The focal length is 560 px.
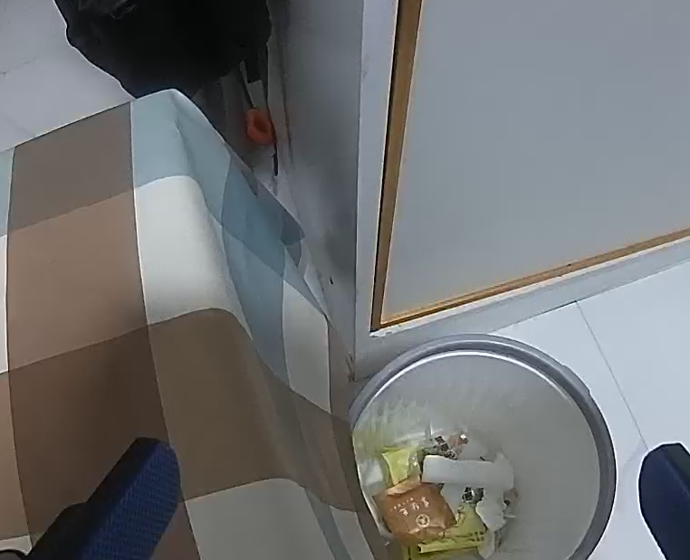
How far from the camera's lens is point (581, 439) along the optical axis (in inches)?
14.90

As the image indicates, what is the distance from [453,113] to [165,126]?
0.492 feet

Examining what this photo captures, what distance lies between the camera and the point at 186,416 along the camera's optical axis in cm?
18.0

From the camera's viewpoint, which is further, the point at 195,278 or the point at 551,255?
the point at 551,255

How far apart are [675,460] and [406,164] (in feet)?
0.835

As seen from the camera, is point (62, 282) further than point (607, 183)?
No

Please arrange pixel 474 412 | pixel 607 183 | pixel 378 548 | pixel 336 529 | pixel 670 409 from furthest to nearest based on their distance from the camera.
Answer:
pixel 670 409, pixel 474 412, pixel 607 183, pixel 378 548, pixel 336 529

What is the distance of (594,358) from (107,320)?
1.899ft

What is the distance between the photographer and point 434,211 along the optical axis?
374 millimetres

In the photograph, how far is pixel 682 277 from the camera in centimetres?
66.8

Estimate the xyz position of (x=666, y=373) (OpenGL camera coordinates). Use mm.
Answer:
(399, -116, -607)

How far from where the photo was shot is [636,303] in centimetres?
65.2

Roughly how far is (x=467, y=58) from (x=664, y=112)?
0.188 m

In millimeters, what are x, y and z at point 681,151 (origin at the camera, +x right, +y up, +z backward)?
(278, 111, -398)

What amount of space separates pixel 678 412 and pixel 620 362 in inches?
3.99

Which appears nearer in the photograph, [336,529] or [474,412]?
[336,529]

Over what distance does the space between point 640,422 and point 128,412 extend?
23.45 inches

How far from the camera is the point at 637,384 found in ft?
1.977

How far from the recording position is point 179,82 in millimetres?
408

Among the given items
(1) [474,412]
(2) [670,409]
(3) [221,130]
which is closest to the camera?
(1) [474,412]

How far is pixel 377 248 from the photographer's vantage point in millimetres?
389

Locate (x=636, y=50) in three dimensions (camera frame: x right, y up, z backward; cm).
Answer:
(16.6, 13.7, -27.5)

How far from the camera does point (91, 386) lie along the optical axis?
0.612ft
